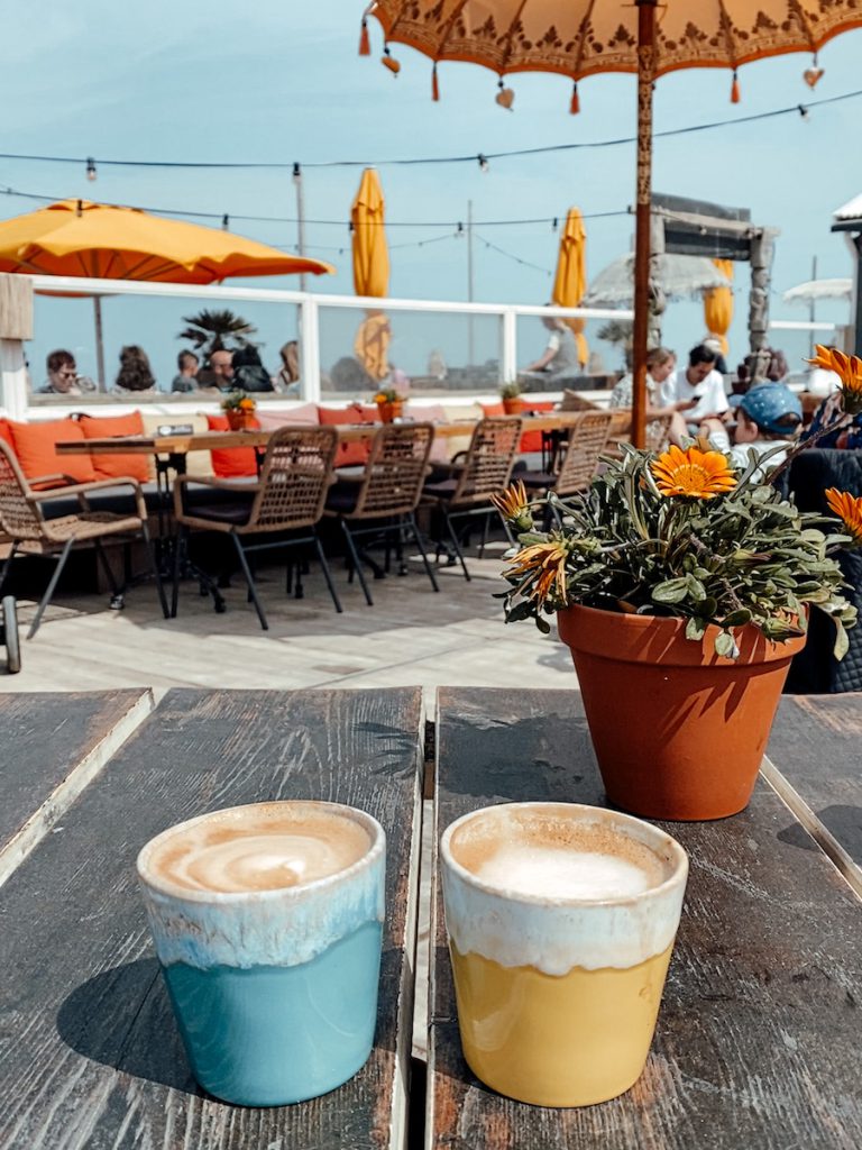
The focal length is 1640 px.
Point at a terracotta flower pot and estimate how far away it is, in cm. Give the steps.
Pixel: (675, 710)
Edges: (562, 611), (753, 783)
Size in pixels = sqrt((753 - 562)^2 + (783 - 611)^2) = 257 px
Real size: about 15.5 cm
Distance from the camera = focal length * real size / size in pixels = 1640 * 15.5 / 257 = 98.9 cm
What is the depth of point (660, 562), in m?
0.999
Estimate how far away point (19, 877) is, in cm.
94.4
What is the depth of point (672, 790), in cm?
99.0
